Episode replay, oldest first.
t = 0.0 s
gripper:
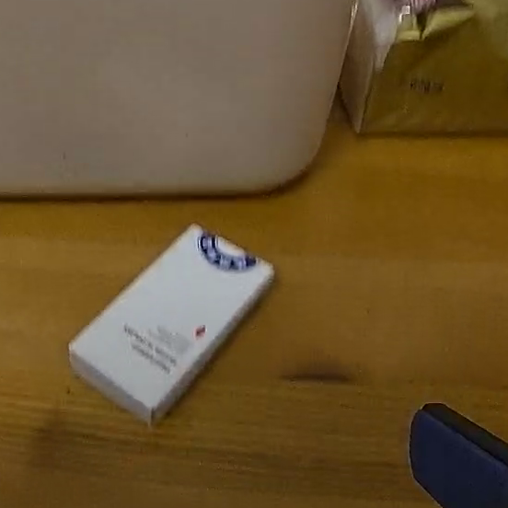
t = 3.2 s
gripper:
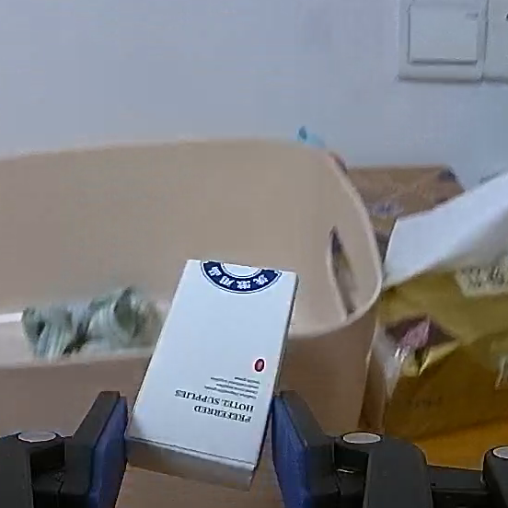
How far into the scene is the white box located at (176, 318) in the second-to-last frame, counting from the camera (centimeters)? The white box located at (176, 318) in the second-to-last frame appears at a camera distance of 19.8 cm.
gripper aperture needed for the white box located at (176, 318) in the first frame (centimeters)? The physical width of the white box located at (176, 318) in the first frame comes out to 3.3 cm.
